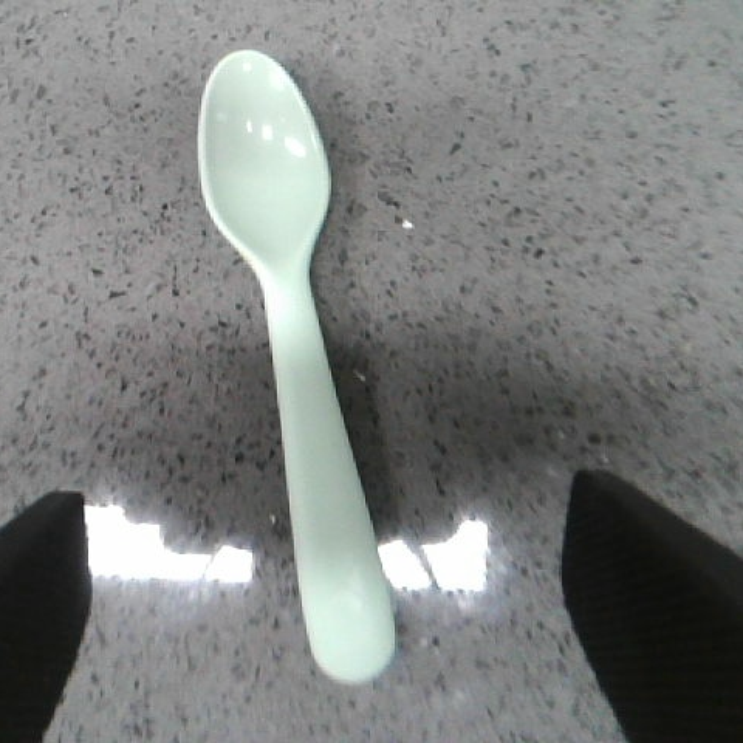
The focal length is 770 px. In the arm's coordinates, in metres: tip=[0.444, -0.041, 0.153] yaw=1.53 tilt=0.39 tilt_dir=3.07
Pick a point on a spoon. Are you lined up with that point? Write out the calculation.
Spoon: pixel (263, 161)
Going straight down, the gripper lands at: (314, 460)
Error right in the picture: about -0.014 m
Error up in the picture: about 0.076 m
Picture right, in the arm's axes = (cos(yaw), sin(yaw)) = (cos(1.53), sin(1.53)) = (0.041, 0.999)
Picture up, in the arm's axes = (-sin(yaw), cos(yaw)) = (-0.999, 0.041)
Move = error right * picture right + error up * picture up = -0.014 * (0.041, 0.999) + 0.076 * (-0.999, 0.041) = (-0.076, -0.011) m
New position = tip + move = (0.444, -0.041) + (-0.076, -0.011) = (0.368, -0.052) m
Distance to move = sqrt((-0.076)^2 + (-0.011)^2) = 0.077 m
Lined up (within 0.02 m)? 0.077 >= 0.02, so no
